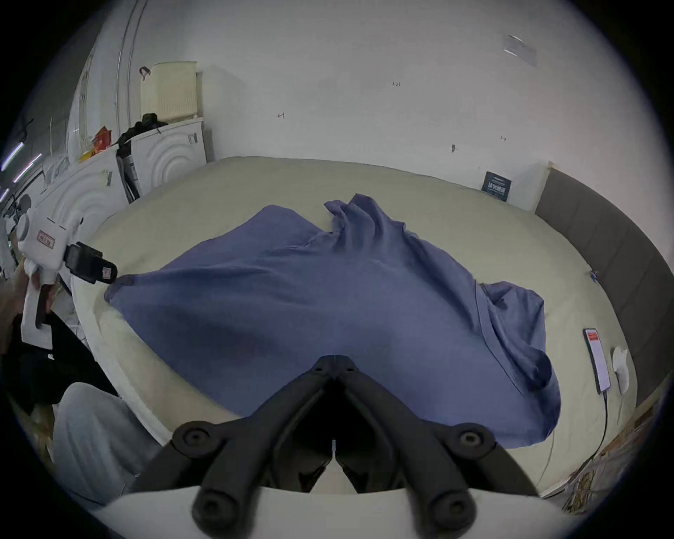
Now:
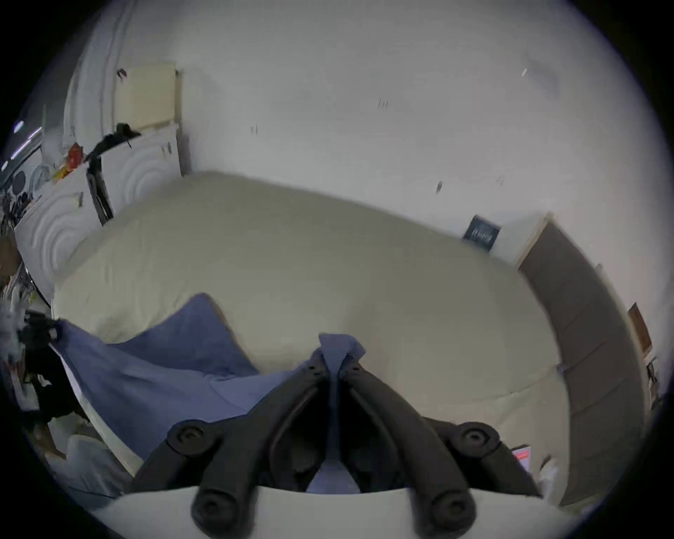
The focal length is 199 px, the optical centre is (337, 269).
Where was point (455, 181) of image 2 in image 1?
[465, 141]
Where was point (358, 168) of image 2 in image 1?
[380, 138]
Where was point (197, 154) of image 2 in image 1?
[221, 144]
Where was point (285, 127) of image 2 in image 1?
[310, 108]
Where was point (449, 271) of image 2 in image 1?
[476, 205]
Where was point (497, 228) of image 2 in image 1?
[509, 180]
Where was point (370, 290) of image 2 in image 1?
[420, 207]
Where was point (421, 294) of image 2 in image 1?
[461, 214]
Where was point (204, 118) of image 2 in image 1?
[227, 109]
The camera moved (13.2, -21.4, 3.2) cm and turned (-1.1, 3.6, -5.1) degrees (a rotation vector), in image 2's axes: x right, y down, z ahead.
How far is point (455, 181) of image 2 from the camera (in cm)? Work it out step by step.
Same point in image 1: (465, 141)
Lens distortion: too large to triangulate
Estimated depth ≈ 73.4 cm
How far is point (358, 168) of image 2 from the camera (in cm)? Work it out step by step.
Same point in image 1: (380, 138)
Lens distortion: too large to triangulate
Estimated depth ≈ 84.1 cm
